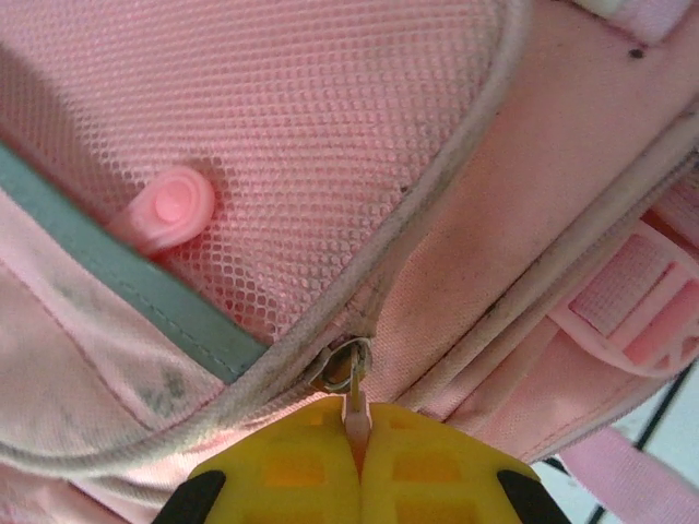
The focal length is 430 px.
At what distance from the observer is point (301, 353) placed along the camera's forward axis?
0.249ft

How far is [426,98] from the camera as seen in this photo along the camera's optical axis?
0.244 feet

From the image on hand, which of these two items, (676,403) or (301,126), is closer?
(301,126)

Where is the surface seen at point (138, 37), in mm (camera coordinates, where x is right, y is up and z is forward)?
(-44, 47, 88)

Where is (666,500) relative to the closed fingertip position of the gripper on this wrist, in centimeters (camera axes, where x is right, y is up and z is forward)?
(11.9, -5.5, 7.0)

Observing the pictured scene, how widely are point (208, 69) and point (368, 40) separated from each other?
3.2 cm

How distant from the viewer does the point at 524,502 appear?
0.180 ft

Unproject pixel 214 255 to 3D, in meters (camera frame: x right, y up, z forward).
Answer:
(-0.024, 0.002, 0.078)

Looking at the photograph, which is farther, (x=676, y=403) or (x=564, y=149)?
(x=676, y=403)

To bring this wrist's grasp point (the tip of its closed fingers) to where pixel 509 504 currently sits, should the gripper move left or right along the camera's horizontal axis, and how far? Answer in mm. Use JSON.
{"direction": "right", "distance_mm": 18}

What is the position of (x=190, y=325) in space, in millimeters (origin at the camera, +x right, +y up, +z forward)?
(-28, -11, 76)

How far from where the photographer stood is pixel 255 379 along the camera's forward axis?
0.074 metres

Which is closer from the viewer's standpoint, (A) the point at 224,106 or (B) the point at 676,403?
(A) the point at 224,106

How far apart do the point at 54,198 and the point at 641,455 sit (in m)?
0.208

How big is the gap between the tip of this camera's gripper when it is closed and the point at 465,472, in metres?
0.034

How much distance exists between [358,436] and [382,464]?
10mm

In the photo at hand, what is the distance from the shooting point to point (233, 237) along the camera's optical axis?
3.06 inches

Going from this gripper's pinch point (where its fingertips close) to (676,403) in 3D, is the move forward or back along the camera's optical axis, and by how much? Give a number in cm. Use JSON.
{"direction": "forward", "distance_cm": 6.8}

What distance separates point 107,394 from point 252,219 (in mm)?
45

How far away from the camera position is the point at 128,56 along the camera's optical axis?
0.289 feet

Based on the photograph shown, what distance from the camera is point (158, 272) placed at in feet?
0.255

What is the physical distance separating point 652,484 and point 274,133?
0.190m

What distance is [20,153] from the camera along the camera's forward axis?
8.8cm

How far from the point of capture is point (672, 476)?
0.534 feet

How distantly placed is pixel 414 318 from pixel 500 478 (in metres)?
0.042
